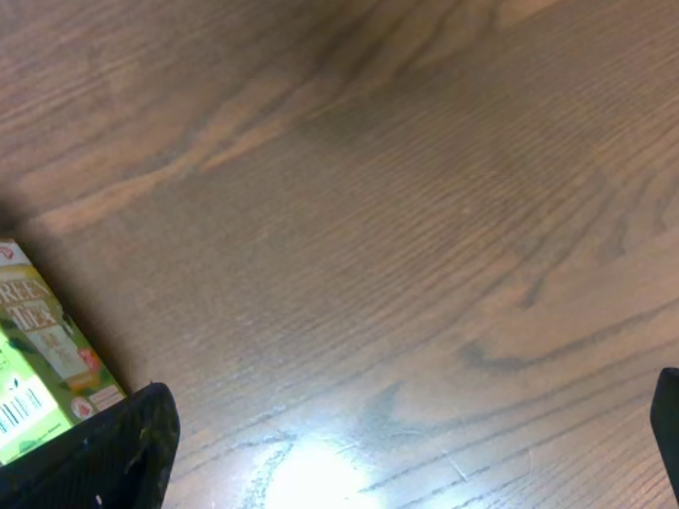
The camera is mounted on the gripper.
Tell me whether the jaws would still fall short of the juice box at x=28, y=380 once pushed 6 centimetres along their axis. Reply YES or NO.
YES
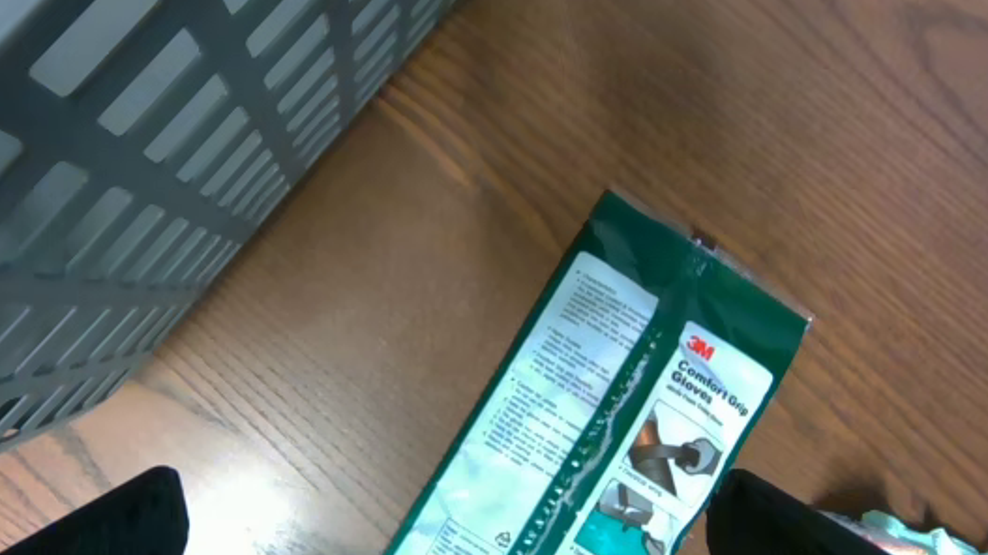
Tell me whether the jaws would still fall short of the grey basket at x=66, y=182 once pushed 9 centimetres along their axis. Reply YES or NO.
NO
